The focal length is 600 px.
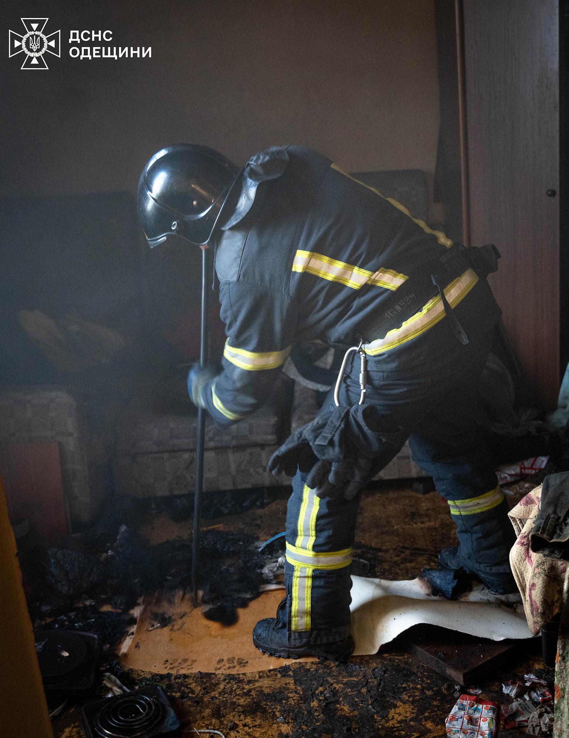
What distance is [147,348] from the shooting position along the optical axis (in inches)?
166

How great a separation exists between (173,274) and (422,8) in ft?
8.42

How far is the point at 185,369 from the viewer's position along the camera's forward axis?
384 centimetres

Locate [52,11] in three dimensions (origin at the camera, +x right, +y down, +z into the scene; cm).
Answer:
(-155, -240, 404)

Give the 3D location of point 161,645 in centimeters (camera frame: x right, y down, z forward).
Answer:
(-45, 101, 220)

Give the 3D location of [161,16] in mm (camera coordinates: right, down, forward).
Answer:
(-850, -2425, 4152)

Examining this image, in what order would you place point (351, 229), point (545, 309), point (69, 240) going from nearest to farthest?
point (351, 229) → point (545, 309) → point (69, 240)

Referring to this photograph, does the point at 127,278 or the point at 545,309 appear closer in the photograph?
the point at 545,309

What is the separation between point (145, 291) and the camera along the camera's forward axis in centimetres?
438

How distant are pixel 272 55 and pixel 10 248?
2.26 meters

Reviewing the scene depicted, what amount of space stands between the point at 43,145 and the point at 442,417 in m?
3.55

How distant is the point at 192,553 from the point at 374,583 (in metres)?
0.86

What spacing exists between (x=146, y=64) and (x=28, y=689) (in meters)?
4.22

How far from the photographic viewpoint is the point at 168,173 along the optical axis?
6.60 ft

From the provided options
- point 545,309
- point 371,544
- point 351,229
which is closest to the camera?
point 351,229

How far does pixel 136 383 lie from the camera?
150 inches

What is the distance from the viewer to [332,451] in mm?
1828

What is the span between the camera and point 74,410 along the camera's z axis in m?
2.99

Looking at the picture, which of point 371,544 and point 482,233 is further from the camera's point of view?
point 482,233

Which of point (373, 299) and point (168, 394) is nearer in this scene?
point (373, 299)

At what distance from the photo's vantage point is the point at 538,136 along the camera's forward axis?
332 centimetres

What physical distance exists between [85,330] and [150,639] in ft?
6.24

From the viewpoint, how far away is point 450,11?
3916mm
